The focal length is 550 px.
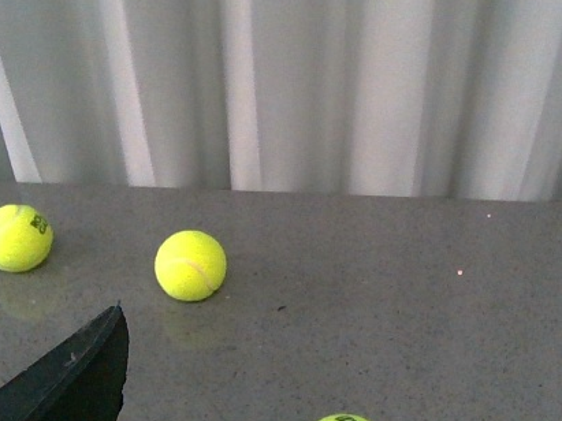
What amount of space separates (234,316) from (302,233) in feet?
0.522

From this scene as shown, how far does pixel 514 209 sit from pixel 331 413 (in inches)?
15.91

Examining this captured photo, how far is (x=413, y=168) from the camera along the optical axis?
2.264ft

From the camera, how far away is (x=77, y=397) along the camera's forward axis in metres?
0.082

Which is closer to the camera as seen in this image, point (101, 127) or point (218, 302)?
point (218, 302)

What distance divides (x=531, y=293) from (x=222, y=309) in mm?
309

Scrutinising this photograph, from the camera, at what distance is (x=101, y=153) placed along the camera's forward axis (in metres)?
0.750

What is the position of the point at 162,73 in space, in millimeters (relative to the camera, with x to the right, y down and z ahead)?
(-141, -164, 651)

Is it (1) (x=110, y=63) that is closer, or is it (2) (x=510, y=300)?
(2) (x=510, y=300)

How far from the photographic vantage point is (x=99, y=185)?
0.732 m

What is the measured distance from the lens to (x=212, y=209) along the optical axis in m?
0.683

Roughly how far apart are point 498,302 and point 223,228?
311 mm

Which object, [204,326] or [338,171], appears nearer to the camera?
[204,326]

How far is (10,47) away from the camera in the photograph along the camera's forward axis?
2.082ft

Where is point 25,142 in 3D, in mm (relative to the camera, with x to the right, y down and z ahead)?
(-326, -87, 704)

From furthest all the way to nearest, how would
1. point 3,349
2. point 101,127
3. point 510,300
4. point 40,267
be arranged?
point 101,127 > point 40,267 > point 510,300 > point 3,349

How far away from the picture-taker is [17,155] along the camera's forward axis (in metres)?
0.717

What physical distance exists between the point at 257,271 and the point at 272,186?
0.173 m

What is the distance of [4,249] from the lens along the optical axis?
53.8cm

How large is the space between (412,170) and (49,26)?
0.472 m

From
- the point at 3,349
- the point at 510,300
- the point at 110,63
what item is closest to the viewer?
the point at 3,349

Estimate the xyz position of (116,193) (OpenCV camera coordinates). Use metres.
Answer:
(-0.212, -0.022, 0.715)

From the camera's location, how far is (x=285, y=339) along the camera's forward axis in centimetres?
48.7
